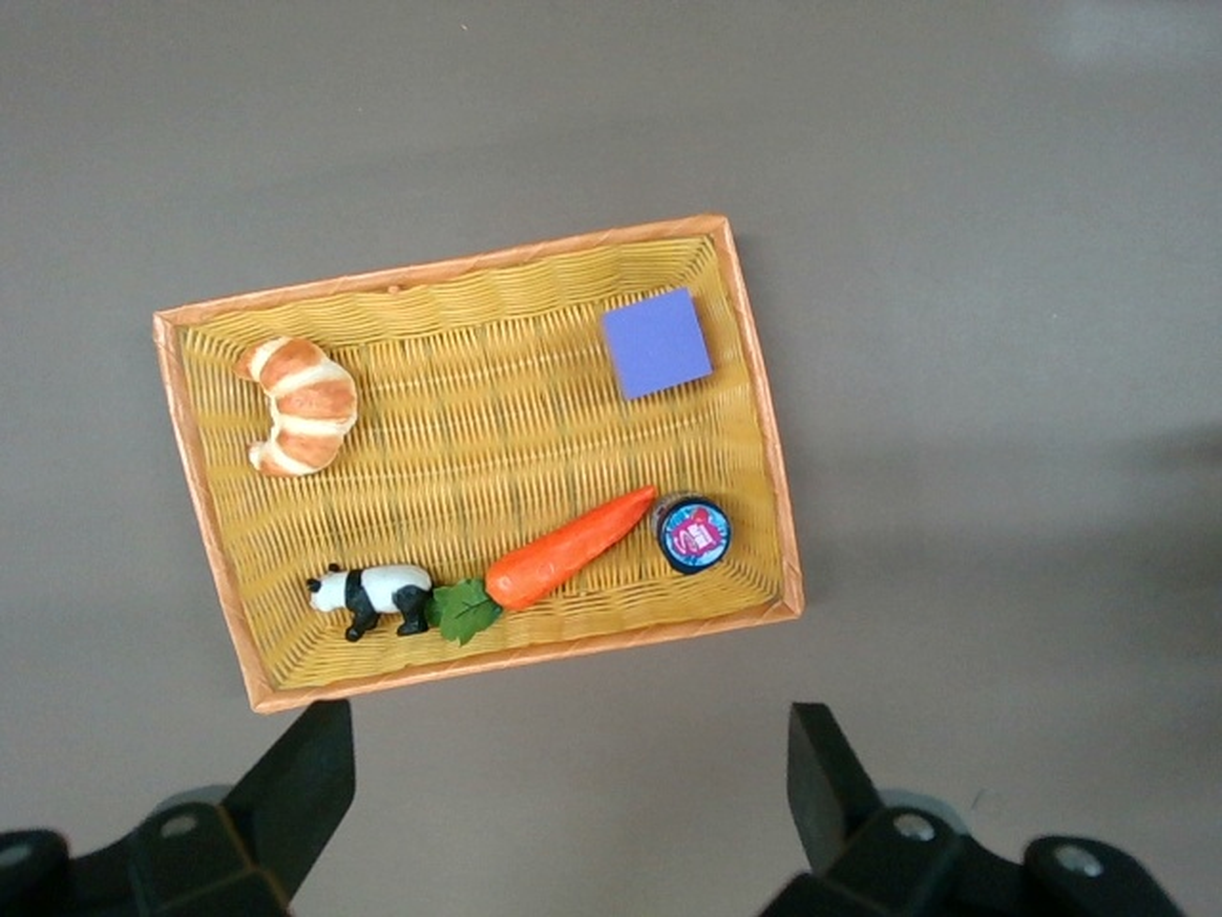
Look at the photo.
The width of the basket is 27.7 centimetres.
Based on the photo, the length of the basket is estimated at 39.6 centimetres.
